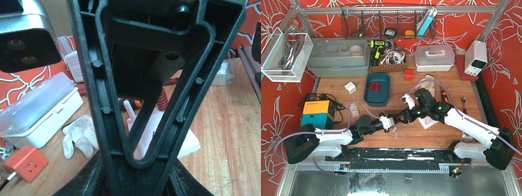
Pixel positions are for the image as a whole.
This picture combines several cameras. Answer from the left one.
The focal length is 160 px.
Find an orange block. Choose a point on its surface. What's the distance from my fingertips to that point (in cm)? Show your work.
Where the fingertips would meet: at (134, 155), depth ≈ 9.5 cm
Orange block: at (24, 163), depth ≈ 36.1 cm
Forward = object depth - fingertip depth = 36.1 - 9.5 = 26.6 cm
Right of the fingertips ≈ -25.1 cm
Down from the fingertips ≈ 11.1 cm
Straight-line distance = √(forward² + right² + down²) = √(26.6² + (-25.1)² + 11.1²) = 38.2 cm
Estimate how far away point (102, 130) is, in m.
0.049
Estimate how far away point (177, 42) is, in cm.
6.2
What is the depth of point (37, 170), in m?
0.385
